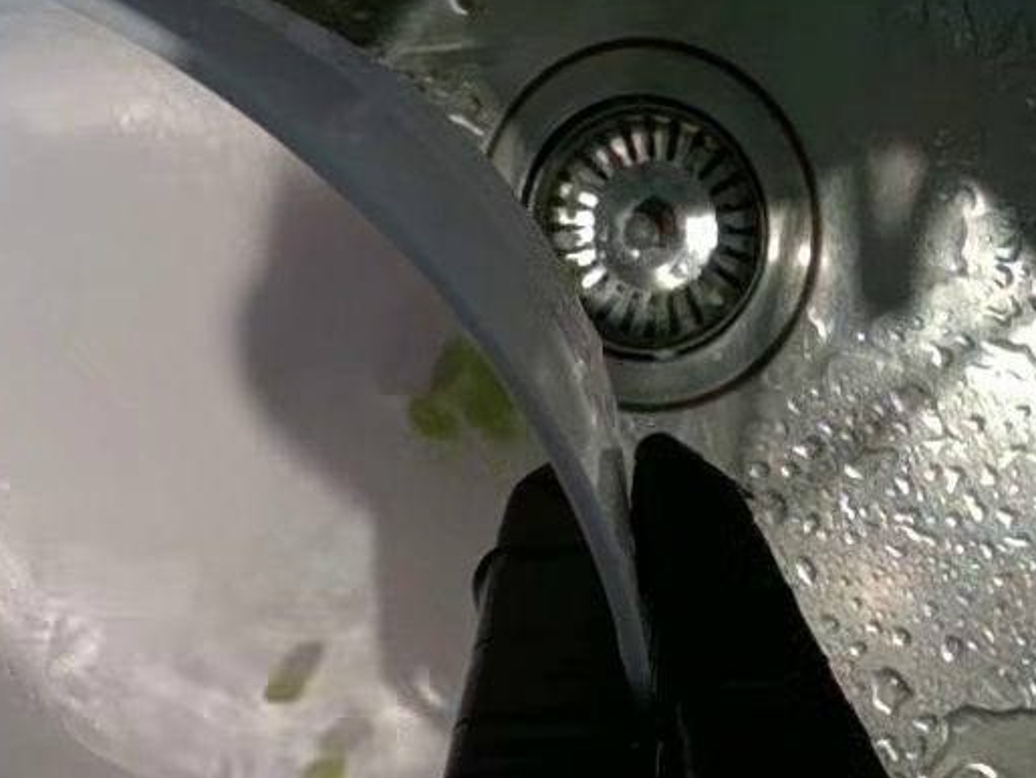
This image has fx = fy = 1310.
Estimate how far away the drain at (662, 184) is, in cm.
40.2
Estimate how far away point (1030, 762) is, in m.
0.422
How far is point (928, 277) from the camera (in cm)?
38.2
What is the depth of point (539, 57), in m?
0.403
